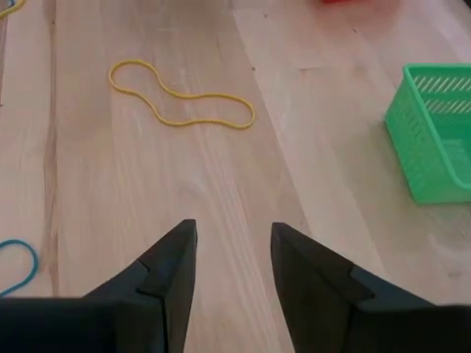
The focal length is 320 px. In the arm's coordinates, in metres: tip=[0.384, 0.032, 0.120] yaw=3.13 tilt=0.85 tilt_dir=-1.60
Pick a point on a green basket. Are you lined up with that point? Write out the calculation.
Green basket: at (452, 116)
Spot straight below the gripper: (218, 290)
Error right in the image ≈ 0.226 m
Error up in the image ≈ 0.160 m
Image right, in the arm's axes = (cos(yaw), sin(yaw)) = (cos(3.13), sin(3.13)) = (-1.000, 0.012)
Image up, in the arm's axes = (-sin(yaw), cos(yaw)) = (-0.012, -1.000)
Move = error right × image right + error up × image up = 0.226 × (-1.000, 0.012) + 0.160 × (-0.012, -1.000) = (-0.228, -0.157) m
New position = tip + move = (0.384, 0.032) + (-0.228, -0.157) = (0.156, -0.125) m
Length of the move = √((-0.228)² + (-0.157)²) = 0.277 m
Lined up (within 0.02 m)? 0.277 ≥ 0.02, so no
